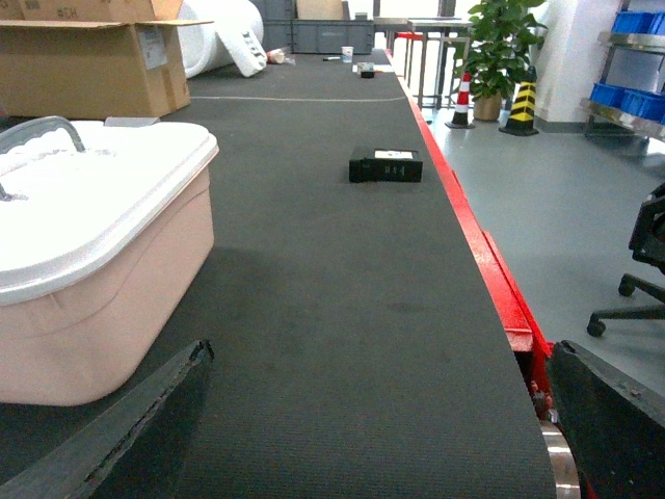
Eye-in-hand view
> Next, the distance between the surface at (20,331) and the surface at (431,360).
The distance separating the surface at (20,331) and the surface at (431,360) is roughly 32.0 cm.
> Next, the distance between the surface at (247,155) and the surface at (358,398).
The distance separating the surface at (247,155) and the surface at (358,398) is roughly 70.3 cm.
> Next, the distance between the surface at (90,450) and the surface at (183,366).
The distance separating the surface at (90,450) and the surface at (183,366) is roughly 2.4 cm.
